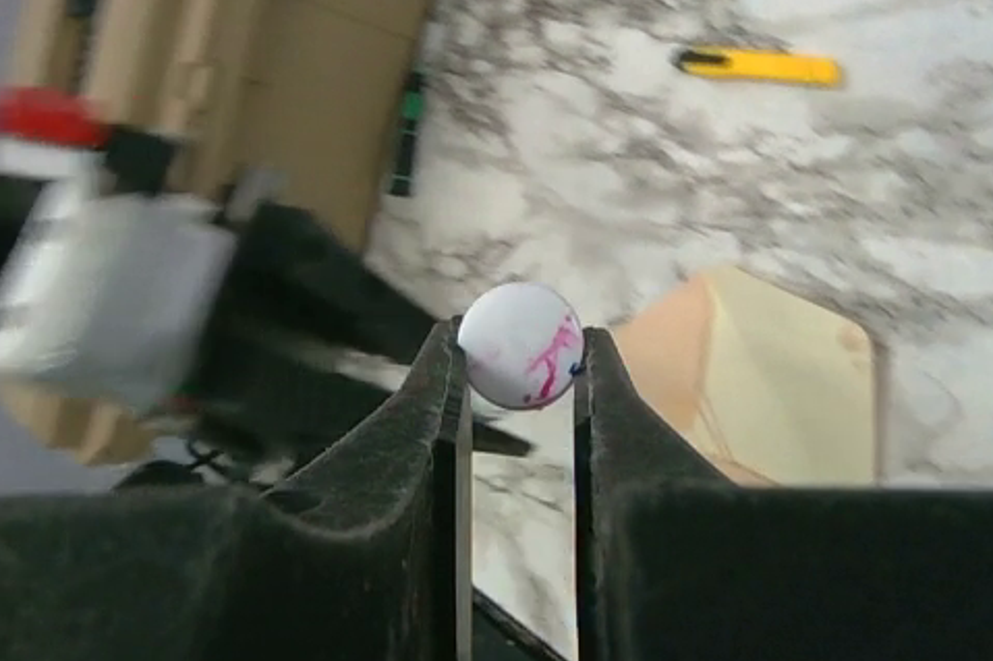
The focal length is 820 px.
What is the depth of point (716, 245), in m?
0.460
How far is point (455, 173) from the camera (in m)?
0.596
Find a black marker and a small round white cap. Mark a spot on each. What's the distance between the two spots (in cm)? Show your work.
Black marker: at (407, 133), depth ≈ 62.2 cm
Small round white cap: at (519, 336), depth ≈ 12.6 cm
Gap in the image plane ≈ 15.1 cm
Depth gap = 62.2 − 12.6 = 49.6 cm
Distance = √(gap in the image plane² + depth gap²) = √(15.1² + 49.6²) = 51.8 cm
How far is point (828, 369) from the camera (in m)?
0.413
